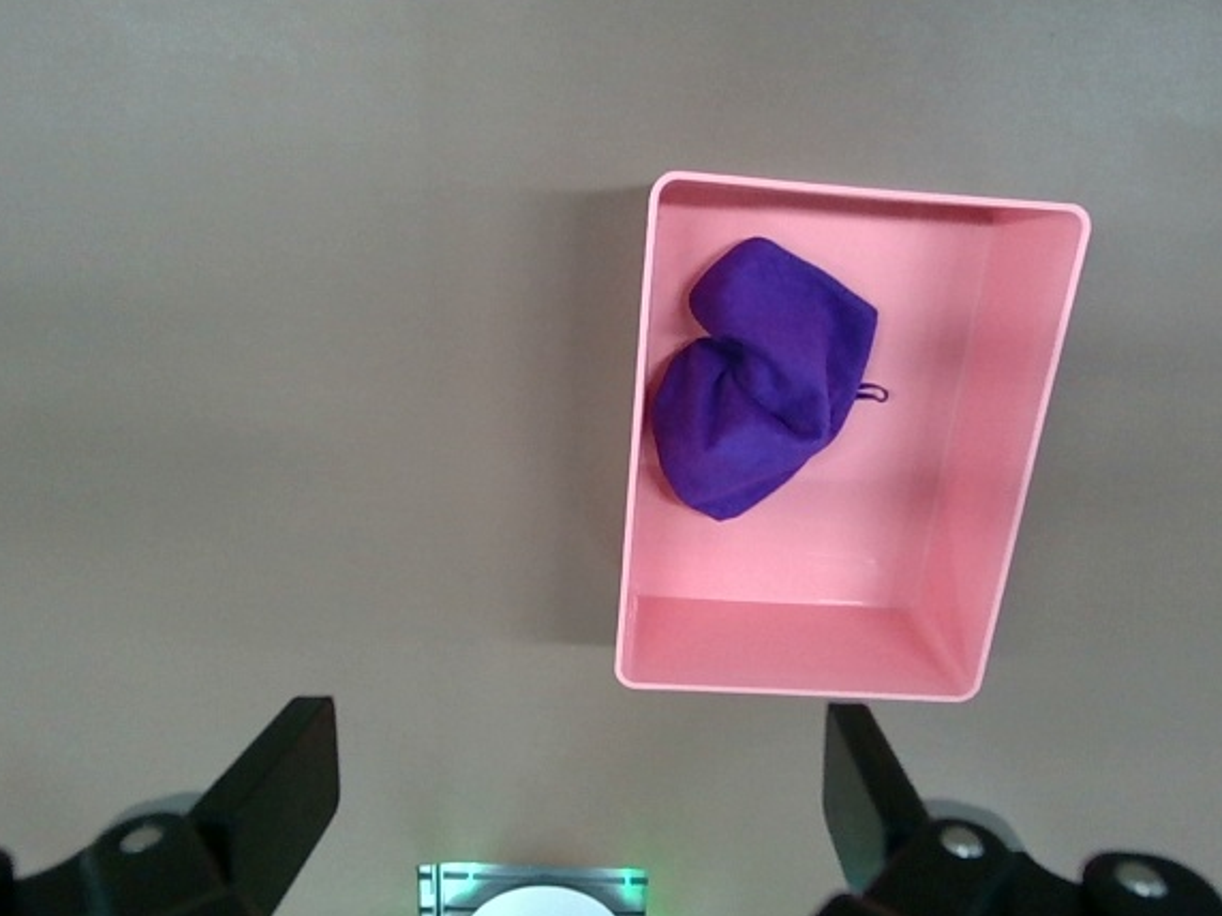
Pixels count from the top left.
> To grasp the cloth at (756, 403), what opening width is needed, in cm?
11.3 centimeters
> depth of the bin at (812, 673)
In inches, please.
21.8 inches
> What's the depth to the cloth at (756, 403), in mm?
534 millimeters
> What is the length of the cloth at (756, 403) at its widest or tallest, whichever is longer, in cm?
17.7 centimeters
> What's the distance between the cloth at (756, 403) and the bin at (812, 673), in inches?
7.3 inches
